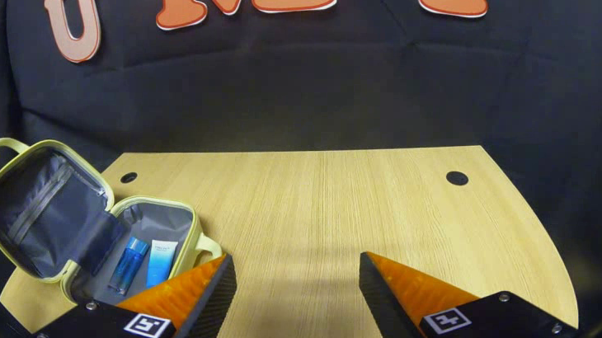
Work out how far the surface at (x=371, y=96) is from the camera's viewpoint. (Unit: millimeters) 516 millimetres
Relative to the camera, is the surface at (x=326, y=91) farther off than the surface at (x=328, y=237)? Yes
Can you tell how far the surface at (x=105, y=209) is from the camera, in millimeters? 404 millimetres
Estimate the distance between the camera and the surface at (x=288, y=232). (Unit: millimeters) 457 millimetres
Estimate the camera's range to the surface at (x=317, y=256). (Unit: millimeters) 411 millimetres
